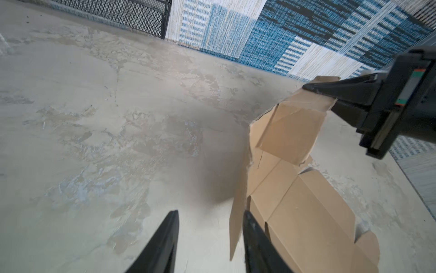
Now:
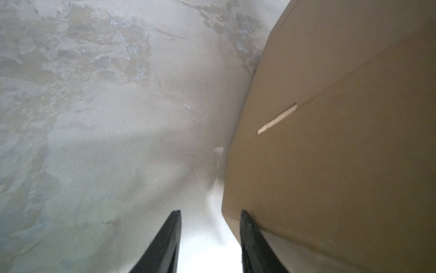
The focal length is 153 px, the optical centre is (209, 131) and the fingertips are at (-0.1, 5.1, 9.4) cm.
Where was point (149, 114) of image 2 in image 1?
[197, 177]
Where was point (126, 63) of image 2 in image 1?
[189, 146]
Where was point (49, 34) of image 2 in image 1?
[158, 131]
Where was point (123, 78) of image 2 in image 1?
[186, 155]
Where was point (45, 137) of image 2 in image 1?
[148, 184]
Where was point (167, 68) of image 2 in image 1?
[210, 149]
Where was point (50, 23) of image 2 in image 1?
[159, 125]
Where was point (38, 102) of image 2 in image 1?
[148, 165]
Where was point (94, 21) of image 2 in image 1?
[177, 123]
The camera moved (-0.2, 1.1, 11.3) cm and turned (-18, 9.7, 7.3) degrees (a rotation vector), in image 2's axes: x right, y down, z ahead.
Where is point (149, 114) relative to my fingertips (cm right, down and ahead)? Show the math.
Match in image 1: (197, 177)
Lens distortion: small
Without the rotation = (197, 177) rotated by (18, -9.7, -7.3) degrees = (174, 131)
Parallax in x = 174 - 149 = 25 px
Pixels from centre = 174 - 209 = -35 px
Depth = (focal length × move right - pixels from centre × move ahead) / parallax = (153 × (-0.2) - (-35) × 11.3) / 25 = (-30.6 - (-395.5)) / 25 = 364.9 / 25 = 14.6 cm
Right of the camera = (x - centre x) × depth / focal length = (149 - 209) × 14.6 / 153 = -5.7 cm
Down from the camera = (y - centre y) × depth / focal length = (114 - 131) × 14.6 / 153 = -1.6 cm
Offset = (right, down, depth) - fingertips = (-5.7, -1.6, 14.6) - (-0.1, 5.1, 9.4) = (-5.6, -6.7, 5.2) cm
Would closing now pinch that exact spot? no
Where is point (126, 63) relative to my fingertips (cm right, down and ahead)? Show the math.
Match in image 1: (189, 146)
Lens distortion: small, but non-square pixels can throw off triangulation
Depth by eye ≈ 15.7 cm
Right of the camera ≈ -8.5 cm
Down from the camera ≈ -6.6 cm
Offset = (right, down, depth) - fingertips = (-8.5, -6.6, 15.7) - (-0.1, 5.1, 9.4) = (-8.4, -11.7, 6.3) cm
Would closing now pinch that exact spot? no
